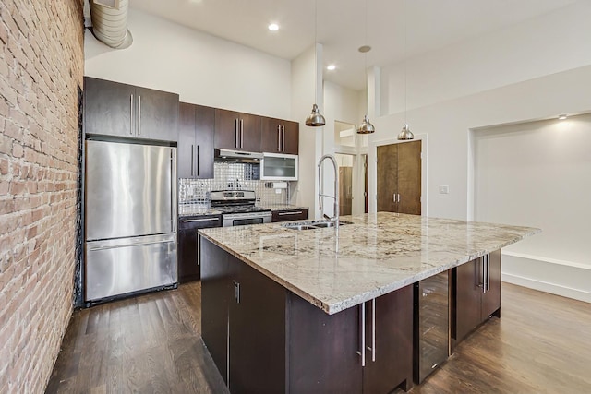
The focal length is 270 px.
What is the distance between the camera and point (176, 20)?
3.82 metres

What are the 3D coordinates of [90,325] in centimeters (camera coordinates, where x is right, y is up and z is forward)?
(-186, -116, 247)

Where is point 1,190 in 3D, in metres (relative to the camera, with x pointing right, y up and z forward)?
(-1.18, 0.03, 1.09)

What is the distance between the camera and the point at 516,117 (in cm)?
353

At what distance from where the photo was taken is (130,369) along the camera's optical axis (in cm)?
188

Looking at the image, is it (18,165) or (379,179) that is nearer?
(18,165)

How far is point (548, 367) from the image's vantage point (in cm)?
190

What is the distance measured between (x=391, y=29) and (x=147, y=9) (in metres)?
3.41

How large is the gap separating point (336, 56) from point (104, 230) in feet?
14.7

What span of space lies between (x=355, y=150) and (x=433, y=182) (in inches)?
91.1

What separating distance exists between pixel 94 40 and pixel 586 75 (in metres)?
5.66

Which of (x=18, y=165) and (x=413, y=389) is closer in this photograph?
(x=18, y=165)

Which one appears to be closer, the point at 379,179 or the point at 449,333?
the point at 449,333

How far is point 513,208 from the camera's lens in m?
3.84

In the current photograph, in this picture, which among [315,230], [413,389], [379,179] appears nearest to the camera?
[413,389]

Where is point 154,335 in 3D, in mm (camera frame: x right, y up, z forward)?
(-1191, -1171, 2305)

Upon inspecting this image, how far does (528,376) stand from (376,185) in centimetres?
394

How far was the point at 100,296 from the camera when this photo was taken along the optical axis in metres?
2.88

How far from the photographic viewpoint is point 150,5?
11.4ft

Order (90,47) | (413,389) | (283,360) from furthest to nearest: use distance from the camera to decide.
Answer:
(90,47) → (413,389) → (283,360)

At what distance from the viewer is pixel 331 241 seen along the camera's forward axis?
1.79 meters

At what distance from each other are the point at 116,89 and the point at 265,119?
2051mm

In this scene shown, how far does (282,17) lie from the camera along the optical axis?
3.75 metres
